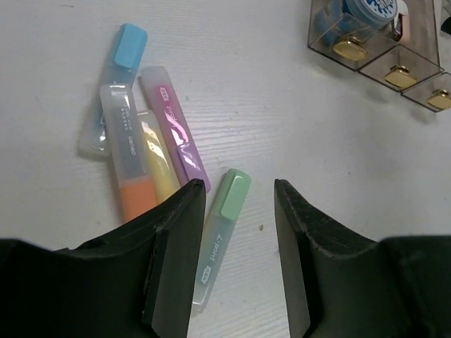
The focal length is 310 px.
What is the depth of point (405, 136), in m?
0.417
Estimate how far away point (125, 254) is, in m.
0.059
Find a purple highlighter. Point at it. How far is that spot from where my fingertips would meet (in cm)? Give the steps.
Where the fingertips would meet: at (238, 184), depth ≈ 14.9 cm
Purple highlighter: at (161, 96), depth ≈ 26.2 cm
Ahead = object depth − fingertip depth = 26.2 − 14.9 = 11.3 cm
Right of the fingertips ≈ -6.9 cm
Down from the fingertips ≈ -6.2 cm
Distance = √(ahead² + right² + down²) = √(11.3² + (-6.9)² + (-6.2)²) = 14.6 cm
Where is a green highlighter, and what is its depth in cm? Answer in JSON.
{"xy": [230, 197], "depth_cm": 26.2}
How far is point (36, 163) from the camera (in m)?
0.219
